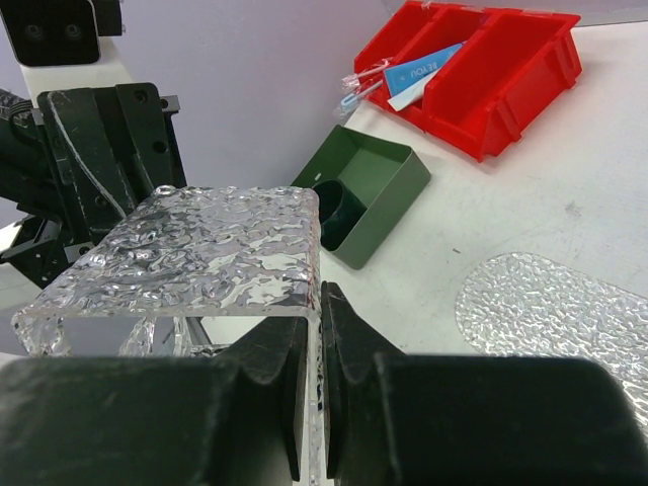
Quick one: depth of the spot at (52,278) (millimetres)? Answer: Roughly 323 millimetres.
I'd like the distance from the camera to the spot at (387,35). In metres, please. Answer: 0.722 metres, roughly.
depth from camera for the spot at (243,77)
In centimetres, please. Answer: I'd say 72.5 centimetres.
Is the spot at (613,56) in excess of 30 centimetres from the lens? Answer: Yep.
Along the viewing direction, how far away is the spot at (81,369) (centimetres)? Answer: Depth: 3.3 centimetres.
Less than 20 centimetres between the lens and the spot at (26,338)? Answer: Yep.
